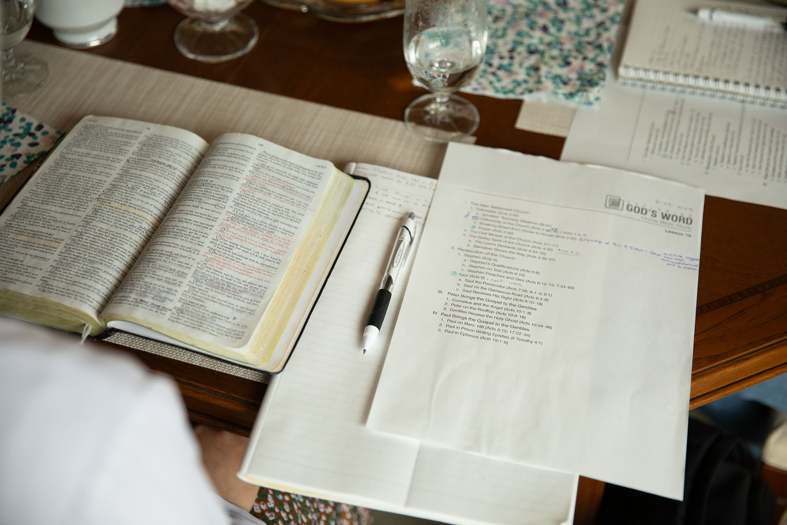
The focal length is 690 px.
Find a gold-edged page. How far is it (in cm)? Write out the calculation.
Pixel: (223, 246)
Endpoints: (161, 333), (292, 152)
Apparent size = √((292 - 161)² + (333 - 152)²) = 223 px
Physical size ≈ 16.9 cm
Distance from the camera = focal length × physical size / apparent size = 690 × 16.9 / 223 = 52.3 cm
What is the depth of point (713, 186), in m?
0.61
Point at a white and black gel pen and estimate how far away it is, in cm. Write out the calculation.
Pixel: (389, 281)
Endpoints: (364, 352), (414, 213)
Apparent size = √((414 - 364)² + (352 - 213)²) = 148 px
Physical size ≈ 11.5 cm
Distance from the camera = focal length × physical size / apparent size = 690 × 11.5 / 148 = 53.6 cm
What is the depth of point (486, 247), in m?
0.56
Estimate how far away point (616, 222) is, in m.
0.58
